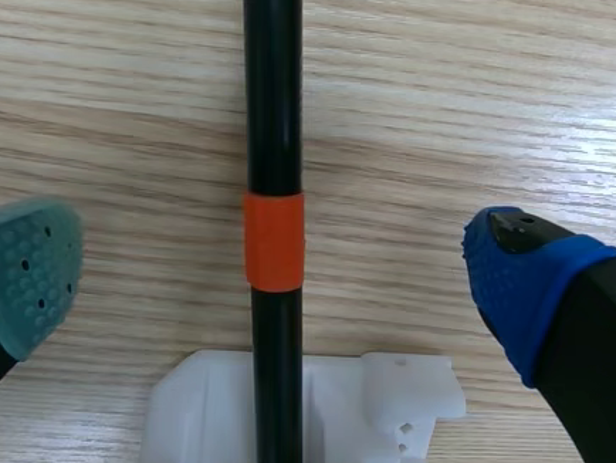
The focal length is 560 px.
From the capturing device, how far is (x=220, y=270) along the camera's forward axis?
0.505 feet

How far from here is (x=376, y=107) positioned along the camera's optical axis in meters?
0.137

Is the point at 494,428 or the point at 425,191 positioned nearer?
the point at 425,191

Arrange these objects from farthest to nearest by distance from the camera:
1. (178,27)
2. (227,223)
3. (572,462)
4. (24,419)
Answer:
1. (572,462)
2. (24,419)
3. (227,223)
4. (178,27)

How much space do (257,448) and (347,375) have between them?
3.9 centimetres

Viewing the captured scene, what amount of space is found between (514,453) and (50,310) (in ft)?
0.533

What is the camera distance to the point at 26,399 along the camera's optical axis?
0.550ft

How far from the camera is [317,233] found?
15.1 cm

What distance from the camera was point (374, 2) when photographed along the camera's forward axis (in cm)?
12.6

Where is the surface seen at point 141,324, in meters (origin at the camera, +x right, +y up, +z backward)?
(-0.047, -0.026, -0.159)

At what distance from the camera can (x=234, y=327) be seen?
0.162 meters

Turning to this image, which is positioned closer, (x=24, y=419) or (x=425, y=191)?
(x=425, y=191)

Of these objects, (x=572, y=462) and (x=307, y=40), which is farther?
(x=572, y=462)

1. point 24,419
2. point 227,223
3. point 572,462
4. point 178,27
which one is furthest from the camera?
point 572,462

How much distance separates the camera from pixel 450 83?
0.136 metres

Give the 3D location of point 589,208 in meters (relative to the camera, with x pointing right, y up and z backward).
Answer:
(0.080, 0.007, -0.155)

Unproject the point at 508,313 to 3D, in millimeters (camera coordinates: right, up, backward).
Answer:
(38, -15, -104)

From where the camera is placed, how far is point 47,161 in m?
0.137

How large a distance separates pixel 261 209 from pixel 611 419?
7.0cm

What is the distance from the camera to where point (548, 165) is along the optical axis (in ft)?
0.485

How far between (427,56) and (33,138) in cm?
9.8

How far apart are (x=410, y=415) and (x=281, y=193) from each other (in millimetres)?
79

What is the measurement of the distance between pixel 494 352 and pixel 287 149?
0.346ft
